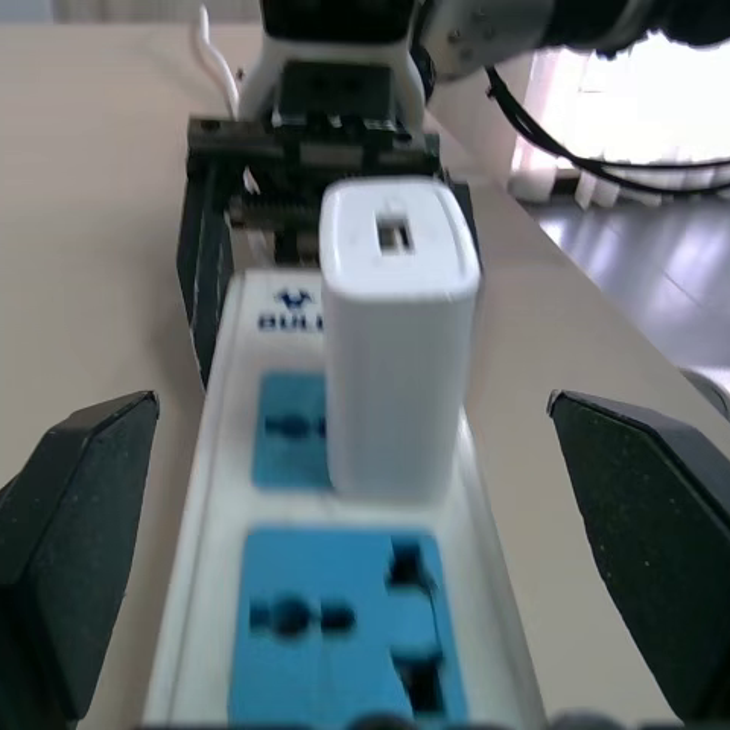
est. length of the white charger:
63 millimeters.
the white charger width estimate:
25 millimeters.
